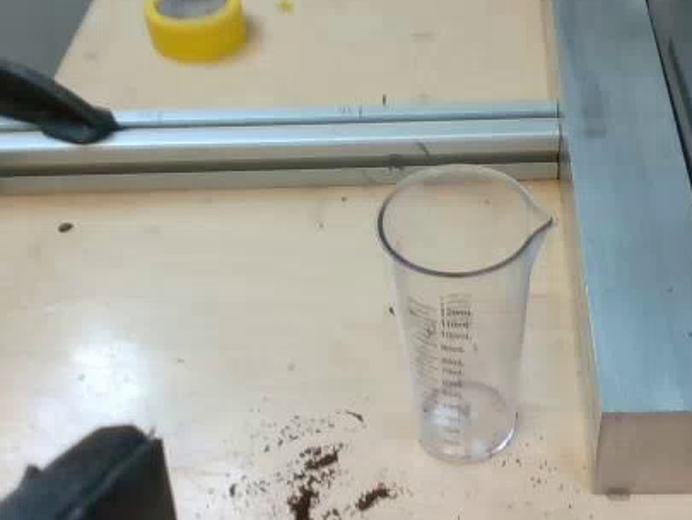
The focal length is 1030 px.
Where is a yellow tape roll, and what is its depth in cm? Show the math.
Location: (193, 16)
Opposite edges: (146, 20), (243, 20)
Apparent span = 243 - 146 = 97 px
Real span ~ 5.4 cm
Depth = focal length * real span / apparent span = 1030 * 5.4 / 97 = 57.3 cm
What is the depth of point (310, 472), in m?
0.399
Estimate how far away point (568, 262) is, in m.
0.469
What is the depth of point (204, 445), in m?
0.409
